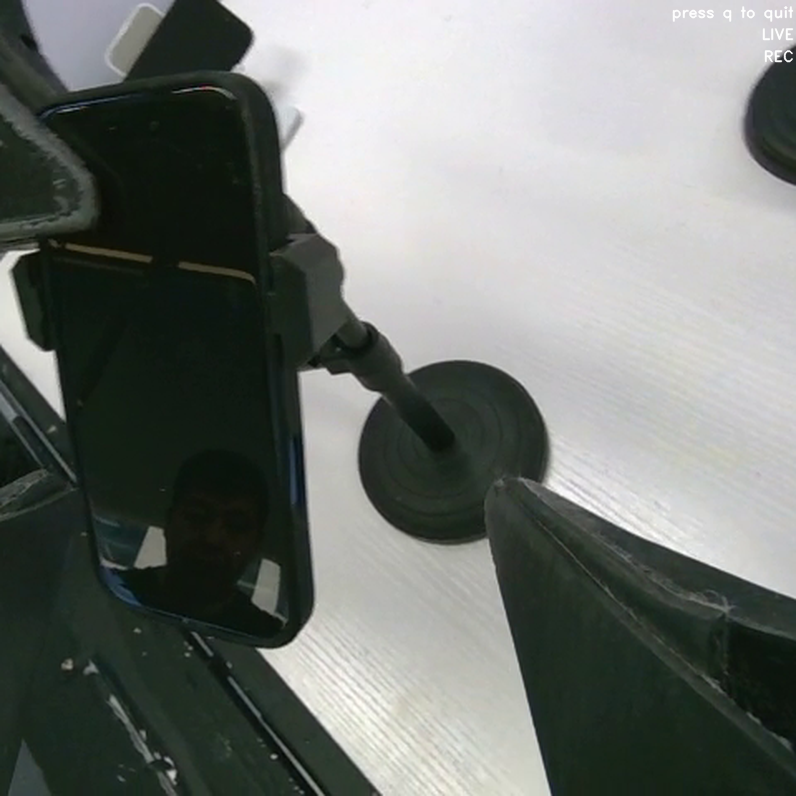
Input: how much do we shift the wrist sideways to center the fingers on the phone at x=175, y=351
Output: Left 2.8 cm
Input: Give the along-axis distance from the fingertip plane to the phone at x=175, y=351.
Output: 4.5 cm
